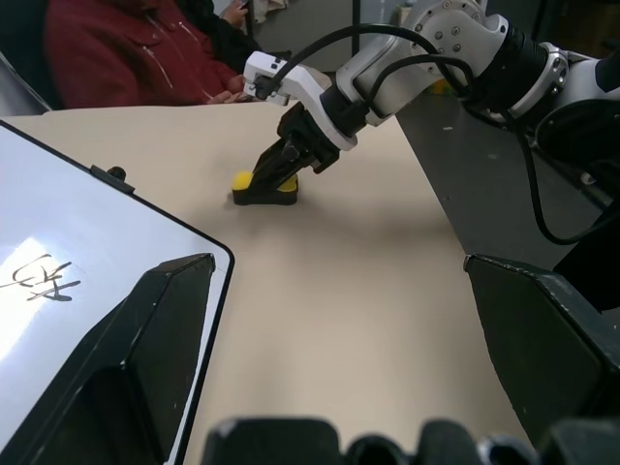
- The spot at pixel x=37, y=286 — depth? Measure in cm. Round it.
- approximately 20cm
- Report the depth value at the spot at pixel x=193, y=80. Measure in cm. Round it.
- approximately 98cm
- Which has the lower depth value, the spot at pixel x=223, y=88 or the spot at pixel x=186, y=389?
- the spot at pixel x=186, y=389
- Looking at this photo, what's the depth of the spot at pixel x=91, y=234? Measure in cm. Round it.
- approximately 24cm
